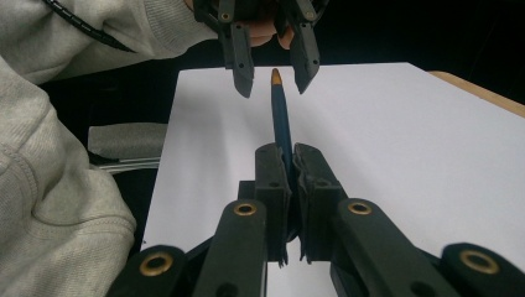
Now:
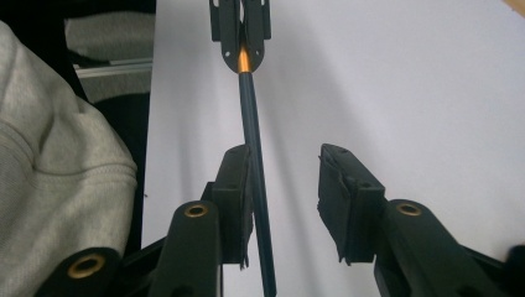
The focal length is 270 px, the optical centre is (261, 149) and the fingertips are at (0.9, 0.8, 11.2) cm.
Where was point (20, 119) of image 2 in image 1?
[36, 158]
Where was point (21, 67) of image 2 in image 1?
[49, 122]
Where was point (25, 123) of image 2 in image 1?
[39, 162]
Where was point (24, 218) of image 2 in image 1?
[5, 262]
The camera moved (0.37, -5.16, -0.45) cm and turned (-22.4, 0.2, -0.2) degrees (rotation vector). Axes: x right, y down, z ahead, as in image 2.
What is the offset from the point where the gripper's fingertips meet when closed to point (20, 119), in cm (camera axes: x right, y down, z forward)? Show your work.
Same point in image 1: (36, 158)
Lens distortion: small
Corrected for the turn = (36, 158) rotated by (22.4, -0.2, 0.2) degrees = (19, 47)
Shift in y = 47 − 119 = -72 px
Pixels from centre = 47 − 149 = -102 px
Depth = (focal length × move down − pixels from centre × move ahead) ÷ shift = (270 × (-5.16) − (-102) × (-0.45)) ÷ (-72) = (-1393.2 − 45.9) ÷ (-72) = -1439.1 ÷ (-72) = 20.0 cm
Right of the camera ≈ -18.1 cm
Down from the camera ≈ -2.3 cm
From the fingertips = (right, down, depth) − fingertips = (-18.1, -2.3, 20.0) − (0.9, 0.8, 11.2) = (-19.0, -3.1, 8.8) cm
Between the fingers? no
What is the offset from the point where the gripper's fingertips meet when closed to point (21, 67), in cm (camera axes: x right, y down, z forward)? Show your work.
Same point in image 1: (49, 122)
Lens distortion: small
Corrected for the turn = (49, 122) rotated by (22.4, -0.2, 0.2) degrees = (20, 4)
Shift in y = 4 − 67 = -63 px
Pixels from centre = 4 − 149 = -145 px
Depth = (focal length × move down − pixels from centre × move ahead) ÷ shift = (270 × (-5.16) − (-145) × (-0.45)) ÷ (-63) = (-1393.2 − 65.25) ÷ (-63) = -1458.45 ÷ (-63) = 23.2 cm
Right of the camera ≈ -20.8 cm
Down from the camera ≈ -7.1 cm
From the fingertips = (right, down, depth) − fingertips = (-20.8, -7.1, 23.2) − (0.9, 0.8, 11.2) = (-21.7, -7.9, 12.0) cm
Between the fingers? no
